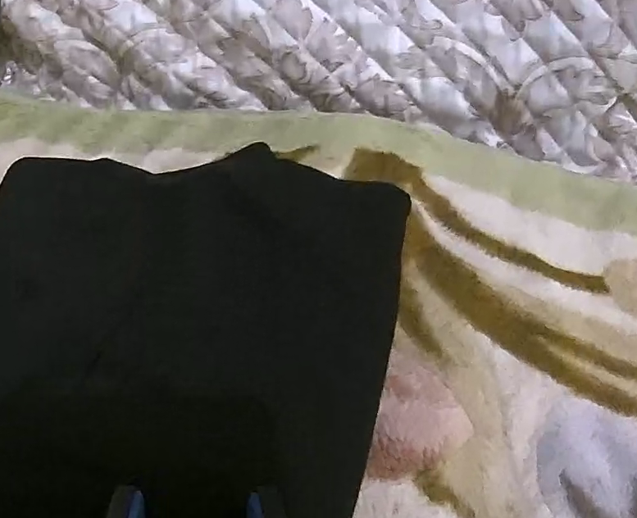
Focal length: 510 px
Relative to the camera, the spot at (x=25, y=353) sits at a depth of 0.158m.
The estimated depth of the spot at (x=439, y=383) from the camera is 0.190m.
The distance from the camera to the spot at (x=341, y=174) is 0.281m.
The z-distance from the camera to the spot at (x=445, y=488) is 0.155m.
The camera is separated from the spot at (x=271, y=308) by 0.174m.
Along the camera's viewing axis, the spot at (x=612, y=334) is 0.215m out.
